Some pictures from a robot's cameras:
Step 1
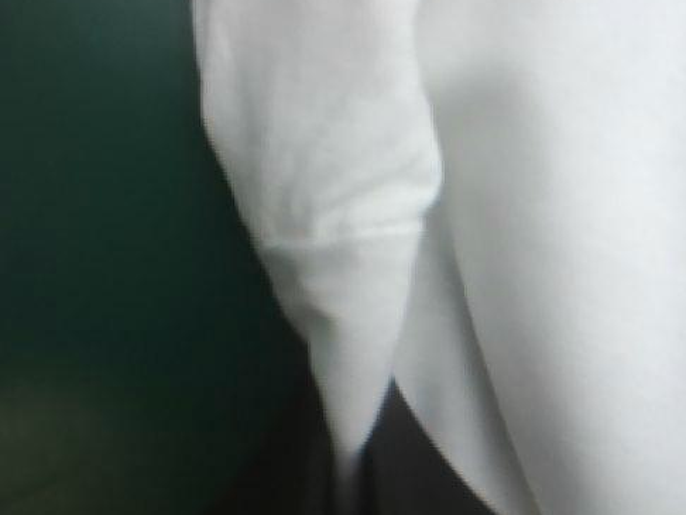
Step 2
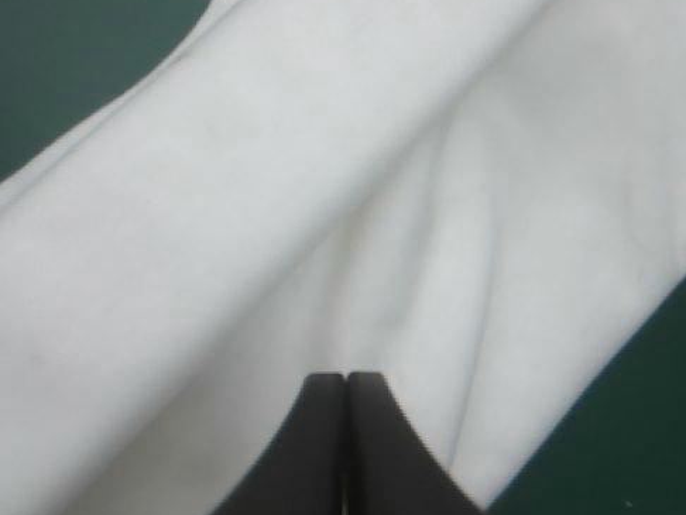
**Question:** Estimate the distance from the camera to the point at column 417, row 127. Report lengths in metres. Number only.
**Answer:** 0.15

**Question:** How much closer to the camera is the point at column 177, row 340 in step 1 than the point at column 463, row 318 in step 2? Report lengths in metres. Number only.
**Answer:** 0.05

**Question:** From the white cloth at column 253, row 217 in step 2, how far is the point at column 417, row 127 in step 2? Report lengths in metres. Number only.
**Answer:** 0.04

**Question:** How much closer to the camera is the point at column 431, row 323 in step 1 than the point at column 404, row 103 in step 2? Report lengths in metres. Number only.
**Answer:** 0.02

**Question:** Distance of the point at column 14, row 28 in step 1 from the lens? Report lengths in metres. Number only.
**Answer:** 0.11

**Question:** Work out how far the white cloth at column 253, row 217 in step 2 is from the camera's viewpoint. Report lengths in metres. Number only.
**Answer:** 0.14

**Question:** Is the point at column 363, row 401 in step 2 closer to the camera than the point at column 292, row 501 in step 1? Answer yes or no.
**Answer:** no

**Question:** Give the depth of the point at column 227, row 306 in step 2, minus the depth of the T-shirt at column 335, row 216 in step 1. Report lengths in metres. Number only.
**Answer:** 0.03

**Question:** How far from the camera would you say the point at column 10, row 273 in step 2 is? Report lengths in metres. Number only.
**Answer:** 0.13

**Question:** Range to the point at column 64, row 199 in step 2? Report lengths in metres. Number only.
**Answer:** 0.13

